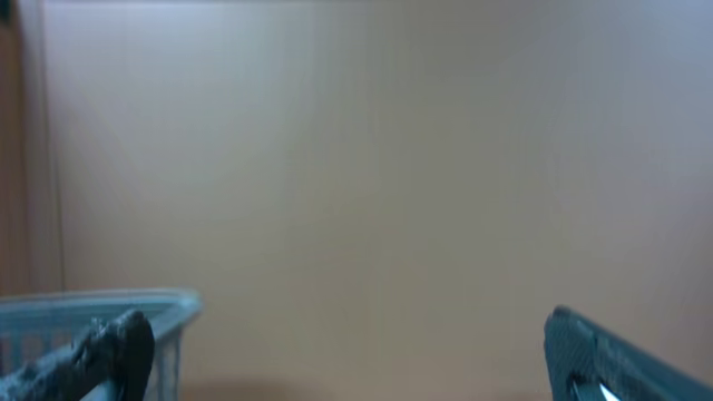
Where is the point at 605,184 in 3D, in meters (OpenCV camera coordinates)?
(0.387, -0.027, 0.559)

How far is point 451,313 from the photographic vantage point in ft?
1.93

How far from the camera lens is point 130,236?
581 millimetres

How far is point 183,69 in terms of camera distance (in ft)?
1.80

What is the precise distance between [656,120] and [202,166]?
70.4cm

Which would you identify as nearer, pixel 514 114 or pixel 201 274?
pixel 514 114

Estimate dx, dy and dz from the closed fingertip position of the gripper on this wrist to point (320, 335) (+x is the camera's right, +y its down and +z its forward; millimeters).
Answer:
(-60, 188, 501)

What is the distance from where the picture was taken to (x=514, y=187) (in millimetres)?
562

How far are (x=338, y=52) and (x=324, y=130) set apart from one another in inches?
4.64

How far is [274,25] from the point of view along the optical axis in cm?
54.0

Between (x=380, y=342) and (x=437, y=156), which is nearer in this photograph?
(x=437, y=156)

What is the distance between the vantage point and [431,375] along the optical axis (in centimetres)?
60.0

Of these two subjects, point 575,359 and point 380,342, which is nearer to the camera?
point 575,359

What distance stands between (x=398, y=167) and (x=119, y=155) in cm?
43.8

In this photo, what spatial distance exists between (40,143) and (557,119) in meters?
0.80

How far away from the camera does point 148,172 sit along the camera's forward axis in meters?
0.57

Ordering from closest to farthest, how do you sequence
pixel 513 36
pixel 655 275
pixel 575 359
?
pixel 575 359, pixel 513 36, pixel 655 275

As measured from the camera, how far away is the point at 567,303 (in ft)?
1.91

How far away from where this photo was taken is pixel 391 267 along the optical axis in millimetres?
581

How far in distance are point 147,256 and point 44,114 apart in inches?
10.65

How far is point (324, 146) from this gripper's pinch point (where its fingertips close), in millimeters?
482

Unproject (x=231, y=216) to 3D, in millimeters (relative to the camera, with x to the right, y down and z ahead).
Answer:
(-201, 24, 575)

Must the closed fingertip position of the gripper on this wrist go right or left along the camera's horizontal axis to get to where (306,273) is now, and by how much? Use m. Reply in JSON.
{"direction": "left", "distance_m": 0.080}

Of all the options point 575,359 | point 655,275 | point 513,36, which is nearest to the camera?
point 575,359

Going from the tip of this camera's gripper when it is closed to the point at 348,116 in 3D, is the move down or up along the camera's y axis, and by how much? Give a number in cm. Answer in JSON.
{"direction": "up", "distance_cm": 16.4}

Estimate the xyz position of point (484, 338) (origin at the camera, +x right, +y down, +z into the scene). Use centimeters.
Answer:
(20.8, 22.5, 59.2)

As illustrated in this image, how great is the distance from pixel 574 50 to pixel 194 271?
683 mm
